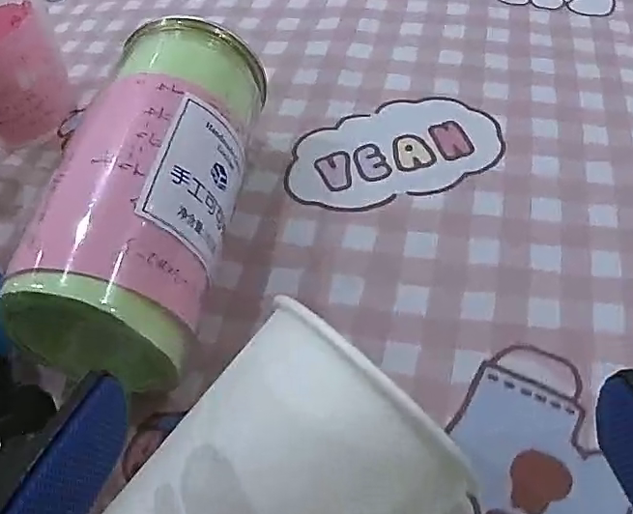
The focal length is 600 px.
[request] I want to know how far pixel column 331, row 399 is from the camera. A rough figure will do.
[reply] The depth is 0.13 m.
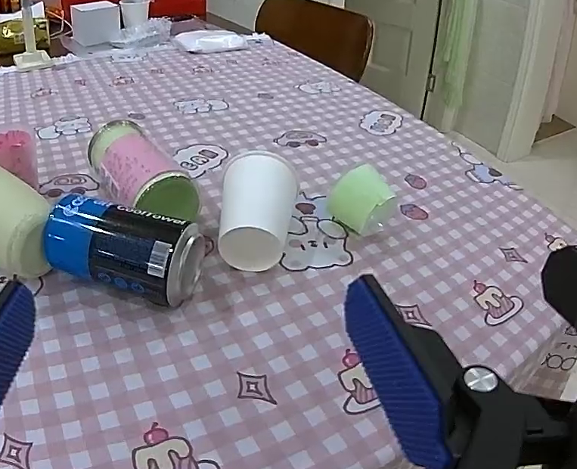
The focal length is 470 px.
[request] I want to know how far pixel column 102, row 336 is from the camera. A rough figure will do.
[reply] The depth is 0.32 m.
